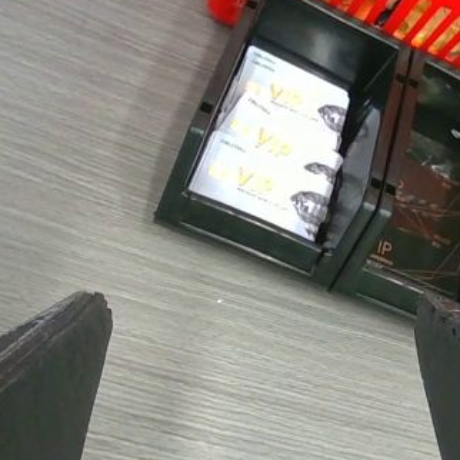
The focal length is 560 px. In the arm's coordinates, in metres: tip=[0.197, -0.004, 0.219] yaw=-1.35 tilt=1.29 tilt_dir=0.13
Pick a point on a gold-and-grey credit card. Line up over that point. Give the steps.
Gold-and-grey credit card: at (235, 176)
Going straight down, the gripper lands at: (154, 398)
Gap right in the image ≈ 0.037 m
Gap up in the image ≈ 0.138 m
Image right, in the arm's axes = (cos(yaw), sin(yaw)) = (cos(-1.35), sin(-1.35)) = (0.219, -0.976)
Image up, in the arm's axes = (-sin(yaw), cos(yaw)) = (0.976, 0.219)
Move = gap right × image right + gap up × image up = 0.037 × (0.219, -0.976) + 0.138 × (0.976, 0.219) = (0.143, -0.006) m
New position = tip + move = (0.197, -0.004) + (0.143, -0.006) = (0.340, -0.010) m
Distance to move = √(0.143² + (-0.006)²) = 0.143 m
Lined up to begin with (within 0.02 m)? 0.143 ≥ 0.02, so no
